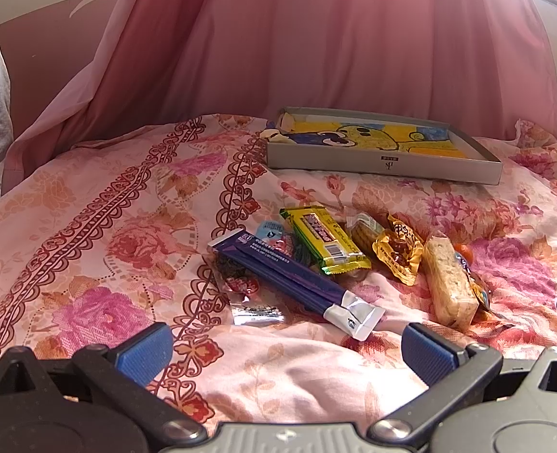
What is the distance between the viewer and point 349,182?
0.46m

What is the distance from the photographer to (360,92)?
2.539ft

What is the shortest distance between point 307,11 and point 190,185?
53.2cm

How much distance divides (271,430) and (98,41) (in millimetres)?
997

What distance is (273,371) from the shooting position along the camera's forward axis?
22.6 centimetres

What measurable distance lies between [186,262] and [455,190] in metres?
0.37

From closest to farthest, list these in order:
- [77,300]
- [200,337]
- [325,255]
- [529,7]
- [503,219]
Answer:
1. [200,337]
2. [77,300]
3. [325,255]
4. [503,219]
5. [529,7]

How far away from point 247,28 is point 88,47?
0.46 meters

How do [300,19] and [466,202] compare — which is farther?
[300,19]

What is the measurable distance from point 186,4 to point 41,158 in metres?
0.42

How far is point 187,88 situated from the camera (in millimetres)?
713

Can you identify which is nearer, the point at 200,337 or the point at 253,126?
the point at 200,337

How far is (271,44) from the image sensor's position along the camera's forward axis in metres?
0.73

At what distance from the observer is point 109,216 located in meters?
0.40

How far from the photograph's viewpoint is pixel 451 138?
2.110 feet

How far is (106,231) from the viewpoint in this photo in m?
0.38

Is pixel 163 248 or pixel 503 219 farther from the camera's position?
pixel 503 219

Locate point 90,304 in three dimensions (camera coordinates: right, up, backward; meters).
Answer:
(-0.158, -0.064, -0.266)

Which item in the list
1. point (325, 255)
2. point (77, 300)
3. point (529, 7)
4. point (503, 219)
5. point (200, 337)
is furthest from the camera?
point (529, 7)

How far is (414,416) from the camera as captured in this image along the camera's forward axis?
61mm

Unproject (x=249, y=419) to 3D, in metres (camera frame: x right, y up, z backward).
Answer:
(-0.018, -0.115, -0.192)

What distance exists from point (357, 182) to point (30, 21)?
102.6cm

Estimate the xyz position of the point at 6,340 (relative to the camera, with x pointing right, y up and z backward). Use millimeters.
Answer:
(-220, -89, -215)
